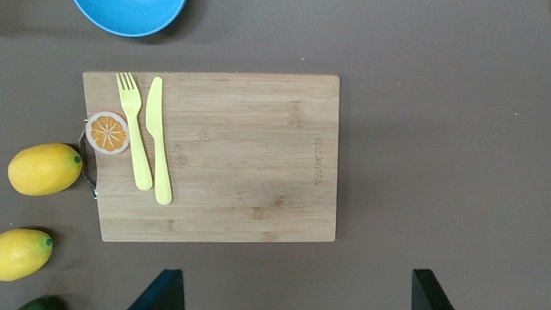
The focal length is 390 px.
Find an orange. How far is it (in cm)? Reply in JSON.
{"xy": [107, 131], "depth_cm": 50.0}
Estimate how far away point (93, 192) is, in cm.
52.3
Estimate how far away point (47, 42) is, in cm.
49.0
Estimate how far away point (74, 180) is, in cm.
50.1
